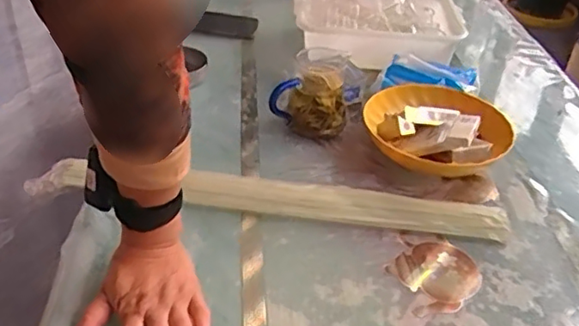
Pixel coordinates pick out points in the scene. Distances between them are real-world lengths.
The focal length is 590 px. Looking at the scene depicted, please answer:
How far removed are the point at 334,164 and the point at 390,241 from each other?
0.159m

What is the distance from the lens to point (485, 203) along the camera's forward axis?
73.6cm

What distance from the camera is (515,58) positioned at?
113.9 cm

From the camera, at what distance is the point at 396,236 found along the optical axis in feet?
2.240

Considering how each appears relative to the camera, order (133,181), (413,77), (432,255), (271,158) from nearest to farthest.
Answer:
(133,181) → (432,255) → (271,158) → (413,77)

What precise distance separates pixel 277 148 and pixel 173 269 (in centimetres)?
29.2

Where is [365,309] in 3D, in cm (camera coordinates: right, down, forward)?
(7.6, 14.6, 59.5)

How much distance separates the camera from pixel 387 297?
611 mm

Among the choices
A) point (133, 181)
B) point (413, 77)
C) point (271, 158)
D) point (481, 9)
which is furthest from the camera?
point (481, 9)

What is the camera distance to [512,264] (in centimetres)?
65.6

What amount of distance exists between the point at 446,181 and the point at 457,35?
1.063 ft

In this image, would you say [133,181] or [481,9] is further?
[481,9]

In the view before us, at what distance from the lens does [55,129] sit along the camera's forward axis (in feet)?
5.293

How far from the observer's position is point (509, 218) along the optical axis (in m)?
0.710

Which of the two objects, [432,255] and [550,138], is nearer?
[432,255]

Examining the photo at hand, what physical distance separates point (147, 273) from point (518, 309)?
37.3cm

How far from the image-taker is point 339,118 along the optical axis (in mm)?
822

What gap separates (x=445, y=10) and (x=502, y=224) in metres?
0.522

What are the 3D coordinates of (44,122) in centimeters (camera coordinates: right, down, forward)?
(-66.8, -11.0, 161.9)

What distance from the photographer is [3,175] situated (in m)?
1.570

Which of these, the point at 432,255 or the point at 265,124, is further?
the point at 265,124

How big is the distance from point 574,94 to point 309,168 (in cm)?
51.2

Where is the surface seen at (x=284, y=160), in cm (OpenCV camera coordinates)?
(-0.6, -0.3, 80.2)
